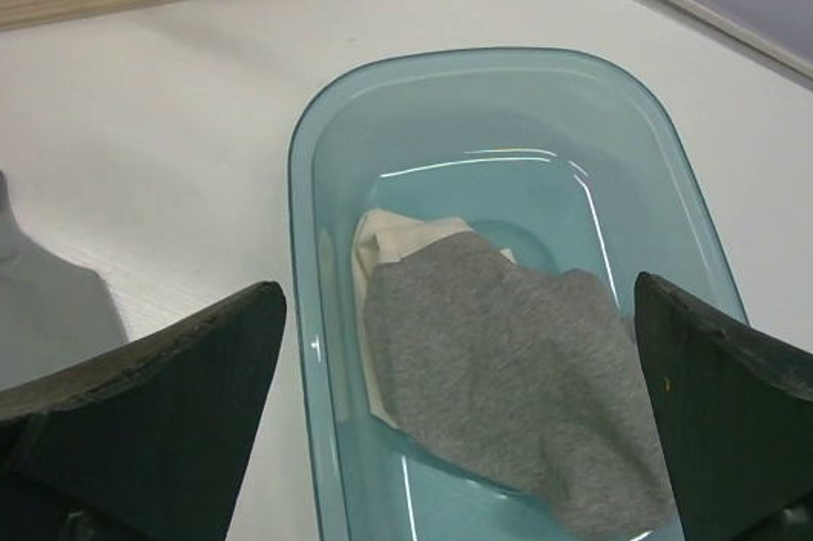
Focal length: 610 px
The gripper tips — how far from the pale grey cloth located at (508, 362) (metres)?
The distance separating the pale grey cloth located at (508, 362) from the fingertips is 0.206 m.

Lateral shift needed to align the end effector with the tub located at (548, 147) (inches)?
The arm's lateral step to align the jaws with the tub located at (548, 147) is 2.3 in to the right.

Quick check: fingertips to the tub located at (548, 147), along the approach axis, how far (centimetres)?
Projected onto the approach axis, the distance from the fingertips to the tub located at (548, 147) comes to 24.4 cm.

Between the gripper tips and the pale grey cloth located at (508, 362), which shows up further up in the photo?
In the photo, the gripper tips appear further up.

